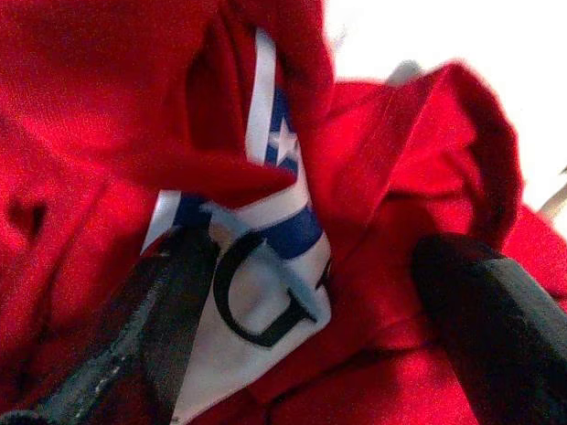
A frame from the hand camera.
**How far is the red garment at (396, 214) from the surface at (449, 411)?
1) 2.0 in
2) 4.7 in
3) 7.2 in
4) 3.0 in**
1)

**What distance is there between the surface at (157, 242) and the surface at (95, 166)?
1) 1.3 in
2) 1.9 in
3) 0.9 in**
3)

**The red garment at (396, 214) closer than 1.9 in to the lens?
1) Yes
2) No**
2)

**Work out which of the surface at (390, 71) and the surface at (449, 411) is closer to the camera.
1) the surface at (449, 411)
2) the surface at (390, 71)**
1)

**Need depth of the surface at (197, 93) from the camera.
1) 3.5 in
2) 6.6 in**
1)

**Is the surface at (167, 310) more remote from the camera than the surface at (157, 242)?
1) No
2) Yes**
1)

**How far does the camera sit from the surface at (95, 166)?
1) 2.0 in
2) 3.2 in**
2)

